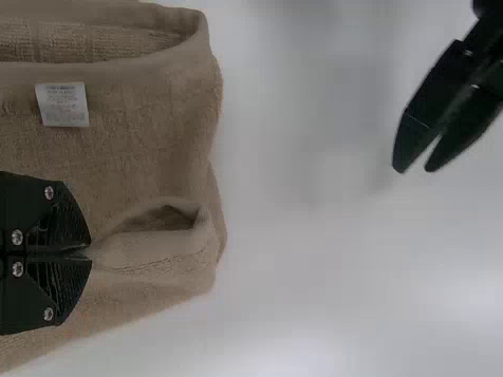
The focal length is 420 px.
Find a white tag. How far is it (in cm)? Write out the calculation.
Location: (62, 105)
Opposite edges: (39, 106), (85, 104)
Span in the image = √((85 − 39)² + (106 − 104)²) = 46 px
Actual span ≈ 2.9 cm
Distance from the camera = focal length × actual span / span in the image = 420 × 2.9 / 46 = 26.5 cm
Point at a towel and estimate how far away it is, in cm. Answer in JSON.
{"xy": [135, 169], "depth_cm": 30.3}
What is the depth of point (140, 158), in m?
0.303
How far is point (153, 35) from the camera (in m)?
0.293
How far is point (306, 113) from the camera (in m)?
0.371
